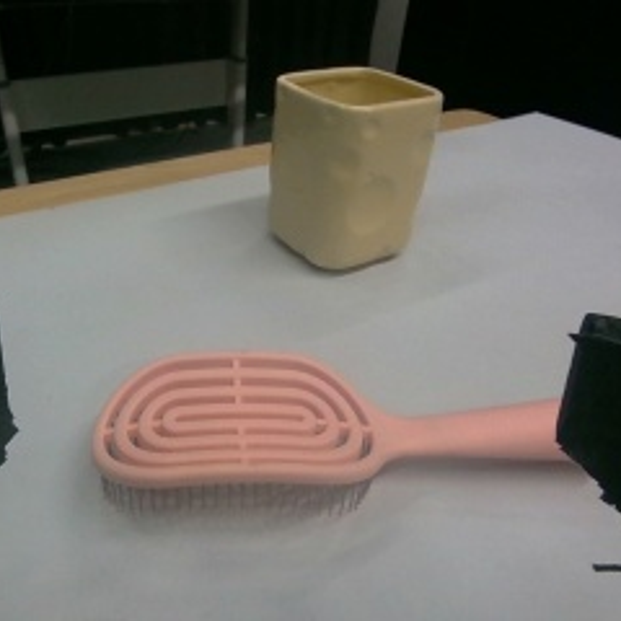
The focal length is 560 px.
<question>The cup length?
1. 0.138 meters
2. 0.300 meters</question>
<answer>1. 0.138 meters</answer>
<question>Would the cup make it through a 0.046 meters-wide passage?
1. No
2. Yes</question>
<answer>1. No</answer>
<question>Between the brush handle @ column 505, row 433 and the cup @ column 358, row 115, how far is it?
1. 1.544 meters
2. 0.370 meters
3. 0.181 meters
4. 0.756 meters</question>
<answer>3. 0.181 meters</answer>
